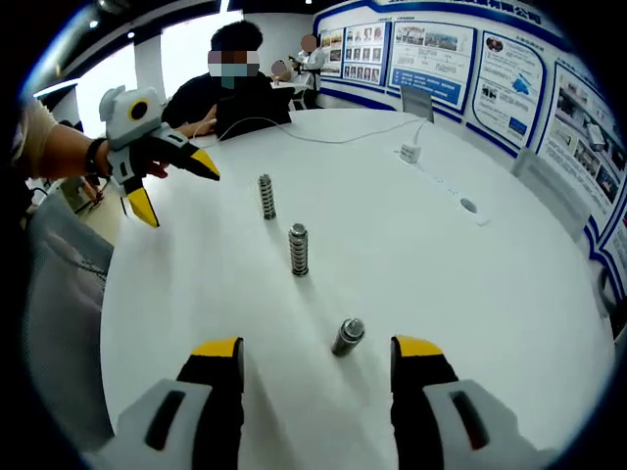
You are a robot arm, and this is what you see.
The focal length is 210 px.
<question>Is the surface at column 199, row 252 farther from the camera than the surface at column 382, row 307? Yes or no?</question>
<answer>Yes.</answer>
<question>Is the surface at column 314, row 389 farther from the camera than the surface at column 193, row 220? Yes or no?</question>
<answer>No.</answer>
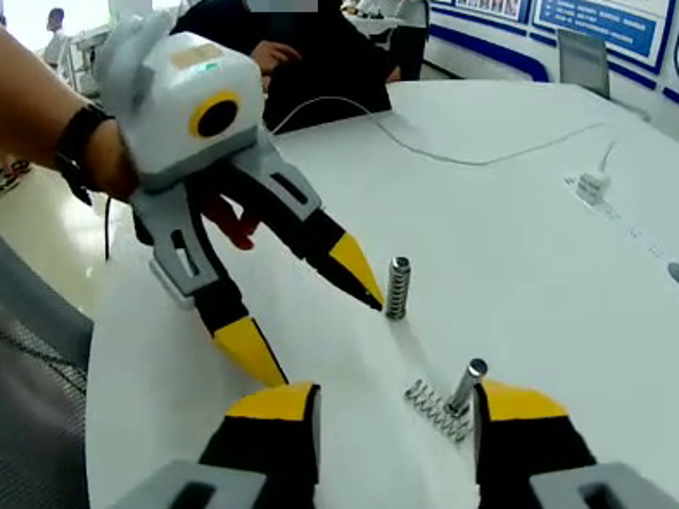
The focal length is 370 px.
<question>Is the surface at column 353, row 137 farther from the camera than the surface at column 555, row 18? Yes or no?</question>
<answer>No.</answer>
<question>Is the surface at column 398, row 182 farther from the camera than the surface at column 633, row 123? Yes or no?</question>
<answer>No.</answer>
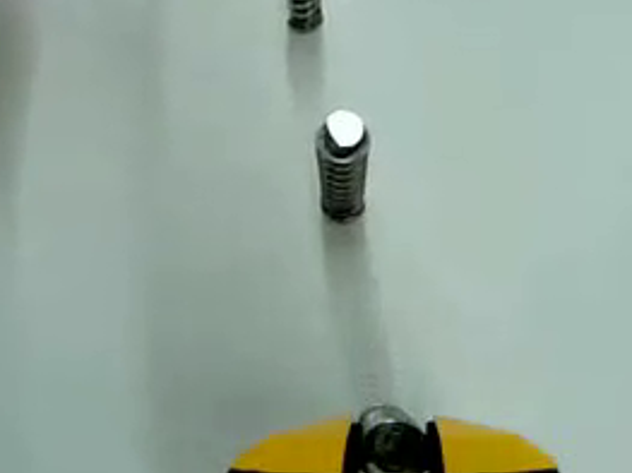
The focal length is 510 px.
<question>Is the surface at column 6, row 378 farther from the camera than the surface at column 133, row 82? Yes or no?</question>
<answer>No.</answer>
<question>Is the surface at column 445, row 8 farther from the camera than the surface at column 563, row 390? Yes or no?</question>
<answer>Yes.</answer>
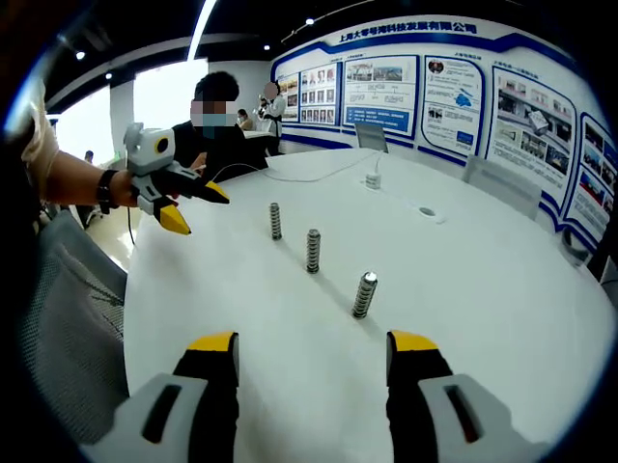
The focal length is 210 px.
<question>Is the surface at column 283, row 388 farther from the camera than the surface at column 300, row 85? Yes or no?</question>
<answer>No.</answer>
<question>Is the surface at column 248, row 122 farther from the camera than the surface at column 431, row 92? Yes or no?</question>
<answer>Yes.</answer>
